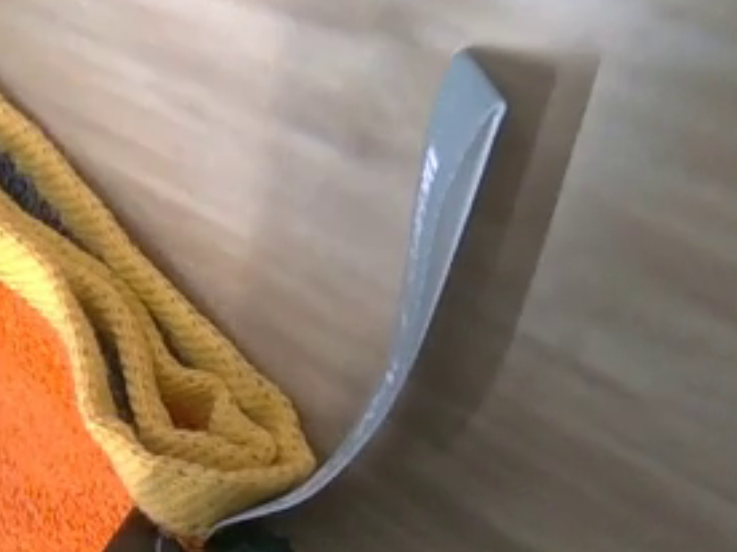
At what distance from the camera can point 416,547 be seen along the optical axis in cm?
12.5

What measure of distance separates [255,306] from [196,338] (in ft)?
0.036

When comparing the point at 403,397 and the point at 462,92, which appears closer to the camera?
the point at 462,92

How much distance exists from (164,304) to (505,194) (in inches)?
2.14

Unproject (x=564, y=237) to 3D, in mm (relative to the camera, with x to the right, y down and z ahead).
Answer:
(17, -3, 98)

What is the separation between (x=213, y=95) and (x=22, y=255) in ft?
0.119

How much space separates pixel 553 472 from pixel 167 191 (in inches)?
2.28

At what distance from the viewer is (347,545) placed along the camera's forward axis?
0.134m

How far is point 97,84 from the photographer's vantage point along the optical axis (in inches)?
5.18

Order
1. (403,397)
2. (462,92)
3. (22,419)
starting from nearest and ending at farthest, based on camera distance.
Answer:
(462,92) → (403,397) → (22,419)

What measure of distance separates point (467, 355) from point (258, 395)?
1.28 inches

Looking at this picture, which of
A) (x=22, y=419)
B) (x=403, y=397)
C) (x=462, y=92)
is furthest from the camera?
(x=22, y=419)

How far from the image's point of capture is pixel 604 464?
0.104 m

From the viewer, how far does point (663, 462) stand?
0.100m

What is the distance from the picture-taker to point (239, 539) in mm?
122

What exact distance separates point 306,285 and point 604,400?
37mm

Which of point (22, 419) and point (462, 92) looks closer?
point (462, 92)

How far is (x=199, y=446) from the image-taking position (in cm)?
12.5

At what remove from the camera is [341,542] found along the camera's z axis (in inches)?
5.28

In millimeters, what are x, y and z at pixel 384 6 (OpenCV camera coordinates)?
(1, -25, 101)

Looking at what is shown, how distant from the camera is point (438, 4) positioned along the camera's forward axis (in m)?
0.098

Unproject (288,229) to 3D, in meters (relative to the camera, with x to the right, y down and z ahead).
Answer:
(-0.009, -0.005, 0.120)
